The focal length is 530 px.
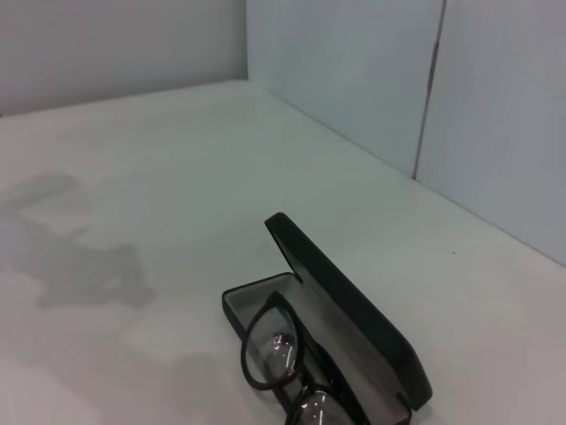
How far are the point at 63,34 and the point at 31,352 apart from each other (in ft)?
1.707

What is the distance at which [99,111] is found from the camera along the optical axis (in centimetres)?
77.9

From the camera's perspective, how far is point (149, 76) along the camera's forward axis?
855mm

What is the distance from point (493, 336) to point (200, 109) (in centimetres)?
53.8

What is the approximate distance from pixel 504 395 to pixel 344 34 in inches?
18.32

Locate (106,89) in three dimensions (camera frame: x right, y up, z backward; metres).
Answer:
(-0.280, 0.191, -0.828)

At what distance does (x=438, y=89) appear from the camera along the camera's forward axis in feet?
1.864

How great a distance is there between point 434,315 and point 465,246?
11.0cm

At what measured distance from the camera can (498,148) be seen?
0.525 m

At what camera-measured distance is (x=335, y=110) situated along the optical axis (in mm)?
729

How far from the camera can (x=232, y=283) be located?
0.468 meters

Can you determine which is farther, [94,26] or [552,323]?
[94,26]

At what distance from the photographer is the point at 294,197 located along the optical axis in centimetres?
59.7

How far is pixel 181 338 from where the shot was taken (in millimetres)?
410

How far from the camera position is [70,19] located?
0.751m

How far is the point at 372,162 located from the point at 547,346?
31.8 centimetres

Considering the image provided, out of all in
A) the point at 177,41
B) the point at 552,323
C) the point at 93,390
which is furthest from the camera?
the point at 177,41

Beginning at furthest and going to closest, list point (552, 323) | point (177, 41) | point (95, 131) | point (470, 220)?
1. point (177, 41)
2. point (95, 131)
3. point (470, 220)
4. point (552, 323)

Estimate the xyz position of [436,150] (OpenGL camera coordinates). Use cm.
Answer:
(16.3, 7.1, -59.4)

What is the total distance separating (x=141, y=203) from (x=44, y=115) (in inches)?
11.54

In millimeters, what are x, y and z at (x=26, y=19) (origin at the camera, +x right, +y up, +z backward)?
(-350, 259, -719)

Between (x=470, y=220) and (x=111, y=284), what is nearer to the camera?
(x=111, y=284)
